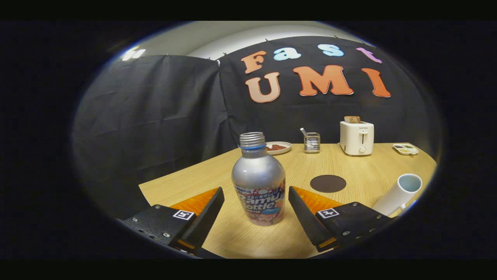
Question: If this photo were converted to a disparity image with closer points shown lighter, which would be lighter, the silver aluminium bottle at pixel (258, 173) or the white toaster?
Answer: the silver aluminium bottle

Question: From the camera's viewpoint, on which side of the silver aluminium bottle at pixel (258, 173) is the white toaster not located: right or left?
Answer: left

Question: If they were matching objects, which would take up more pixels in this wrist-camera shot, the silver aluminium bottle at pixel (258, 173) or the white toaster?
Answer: the silver aluminium bottle

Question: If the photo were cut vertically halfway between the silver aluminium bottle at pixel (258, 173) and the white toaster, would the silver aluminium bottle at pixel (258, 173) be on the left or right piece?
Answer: left

